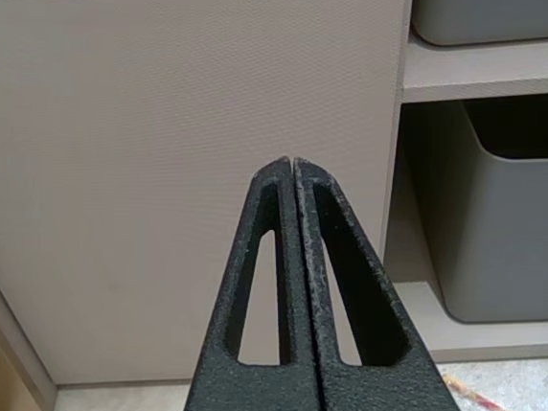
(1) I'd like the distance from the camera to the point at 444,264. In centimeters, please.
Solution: 78.8 centimeters
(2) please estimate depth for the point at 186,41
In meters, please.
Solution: 0.449 meters
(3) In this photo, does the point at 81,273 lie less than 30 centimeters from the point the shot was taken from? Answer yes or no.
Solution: no
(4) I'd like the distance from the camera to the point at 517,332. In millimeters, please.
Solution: 795 millimeters
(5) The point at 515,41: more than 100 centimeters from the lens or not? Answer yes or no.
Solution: no
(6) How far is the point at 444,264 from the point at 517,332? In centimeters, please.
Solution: 12.7 centimeters
